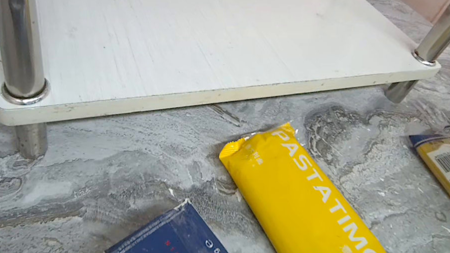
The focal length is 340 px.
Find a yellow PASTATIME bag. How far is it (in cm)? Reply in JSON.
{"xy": [325, 243], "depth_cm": 25.8}
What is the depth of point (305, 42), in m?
0.384
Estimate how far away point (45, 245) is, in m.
0.235
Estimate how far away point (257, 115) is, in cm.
38.0
